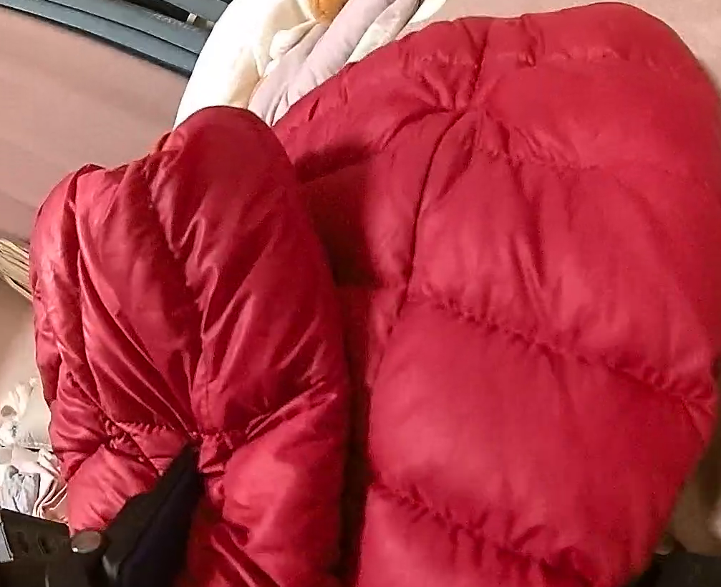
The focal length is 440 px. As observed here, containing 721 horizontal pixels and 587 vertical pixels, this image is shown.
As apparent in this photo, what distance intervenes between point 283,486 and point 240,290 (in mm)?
44

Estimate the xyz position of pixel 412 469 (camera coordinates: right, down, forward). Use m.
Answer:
(0.010, 0.034, 0.081)

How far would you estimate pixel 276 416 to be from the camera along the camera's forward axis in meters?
0.093

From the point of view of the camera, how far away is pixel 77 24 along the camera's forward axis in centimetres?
96.2

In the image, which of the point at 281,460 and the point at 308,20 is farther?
the point at 308,20

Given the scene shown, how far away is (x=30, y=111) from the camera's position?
1.148 m

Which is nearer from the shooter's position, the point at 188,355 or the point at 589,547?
the point at 589,547

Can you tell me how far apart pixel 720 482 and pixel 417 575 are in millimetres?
66

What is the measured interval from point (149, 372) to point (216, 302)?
0.088ft

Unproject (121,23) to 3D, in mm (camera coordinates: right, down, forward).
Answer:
(-716, -824, 993)

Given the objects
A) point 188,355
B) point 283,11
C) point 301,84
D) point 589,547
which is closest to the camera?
point 589,547

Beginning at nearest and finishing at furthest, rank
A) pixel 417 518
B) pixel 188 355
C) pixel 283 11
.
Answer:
1. pixel 417 518
2. pixel 188 355
3. pixel 283 11

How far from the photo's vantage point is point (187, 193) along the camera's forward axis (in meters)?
0.098

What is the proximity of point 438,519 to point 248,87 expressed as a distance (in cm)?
72.1

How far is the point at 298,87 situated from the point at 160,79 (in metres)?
0.975

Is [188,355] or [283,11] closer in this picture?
[188,355]

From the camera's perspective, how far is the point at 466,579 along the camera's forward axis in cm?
6.5

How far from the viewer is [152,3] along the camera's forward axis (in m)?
1.004

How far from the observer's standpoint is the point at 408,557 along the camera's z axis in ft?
0.242

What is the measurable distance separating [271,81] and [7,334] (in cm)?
174.2

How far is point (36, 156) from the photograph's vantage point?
1.272 m

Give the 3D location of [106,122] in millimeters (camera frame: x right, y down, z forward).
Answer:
(-861, -594, 1237)

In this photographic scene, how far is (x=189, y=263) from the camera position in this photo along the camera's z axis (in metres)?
0.098
